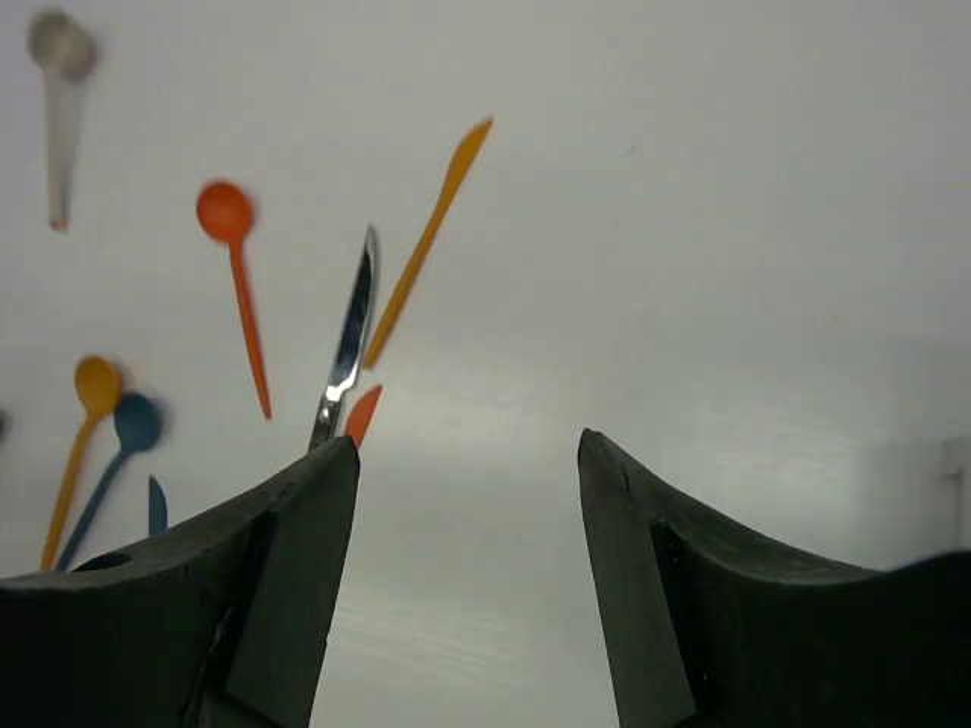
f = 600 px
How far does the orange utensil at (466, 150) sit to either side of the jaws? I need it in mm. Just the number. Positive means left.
+8

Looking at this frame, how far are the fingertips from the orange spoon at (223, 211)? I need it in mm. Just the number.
342

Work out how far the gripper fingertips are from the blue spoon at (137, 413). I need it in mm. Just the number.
345

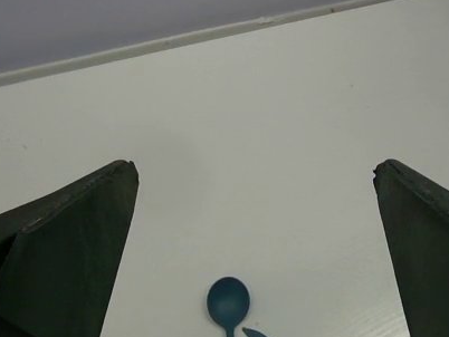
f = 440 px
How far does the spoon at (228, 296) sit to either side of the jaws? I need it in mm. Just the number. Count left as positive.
+37

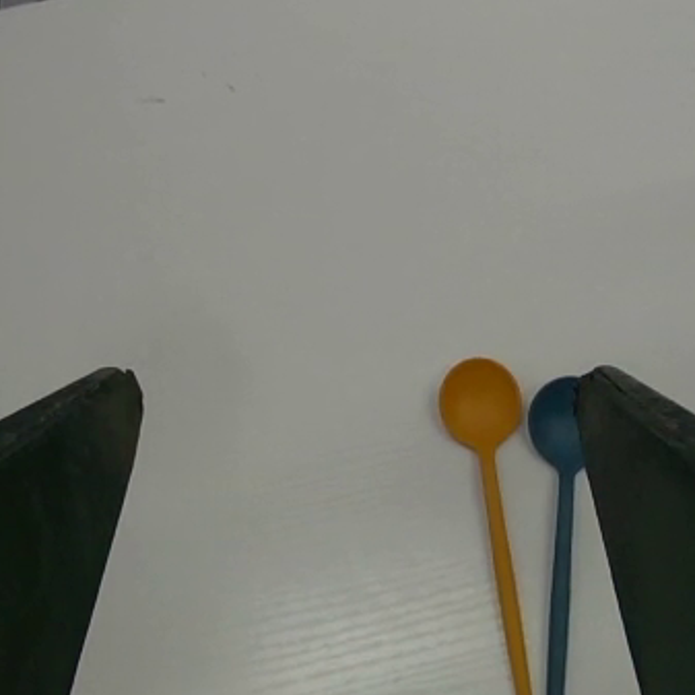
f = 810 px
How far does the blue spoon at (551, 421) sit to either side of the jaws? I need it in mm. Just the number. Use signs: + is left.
-89

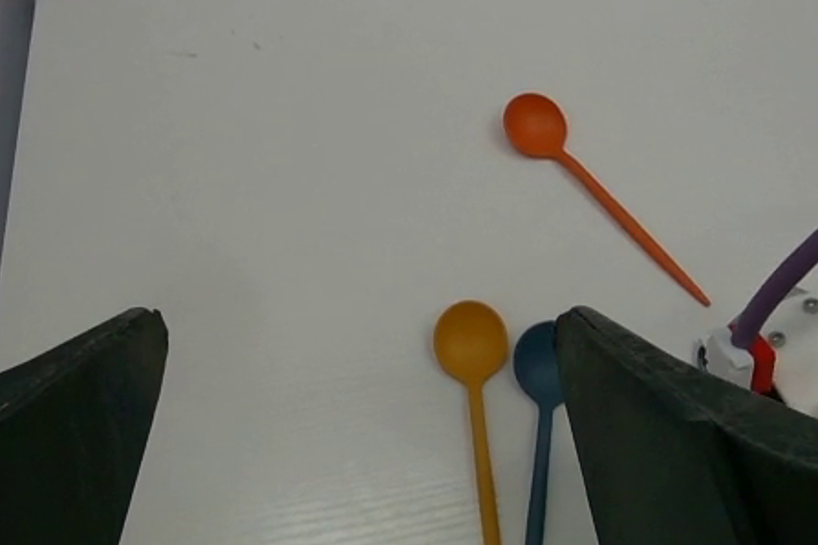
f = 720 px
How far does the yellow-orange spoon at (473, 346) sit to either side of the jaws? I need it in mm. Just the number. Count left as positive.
-55

